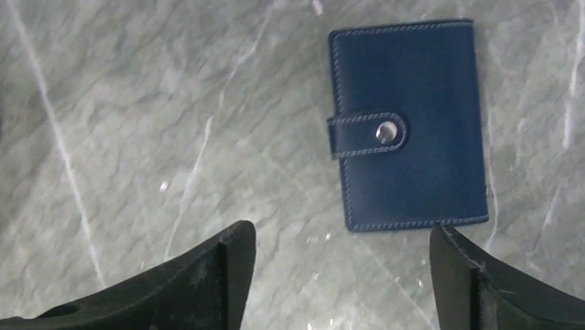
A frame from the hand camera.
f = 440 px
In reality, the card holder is 77 mm wide.
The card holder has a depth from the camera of 221 mm.
